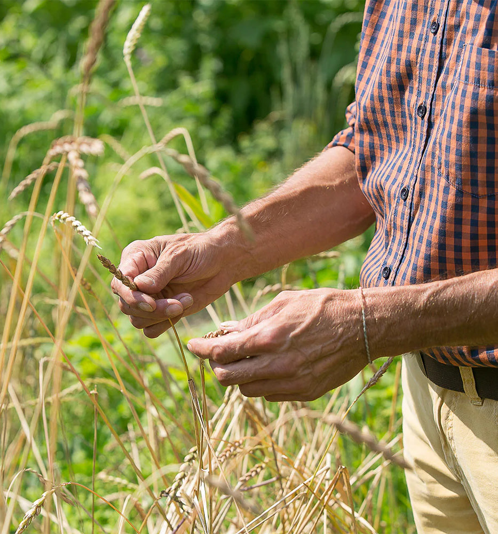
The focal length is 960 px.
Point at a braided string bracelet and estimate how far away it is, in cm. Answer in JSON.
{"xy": [364, 325], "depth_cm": 85.4}
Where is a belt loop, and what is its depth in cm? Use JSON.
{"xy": [470, 385], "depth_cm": 91.7}
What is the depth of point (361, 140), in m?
1.067
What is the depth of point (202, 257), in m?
1.017
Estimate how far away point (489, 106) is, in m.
0.886
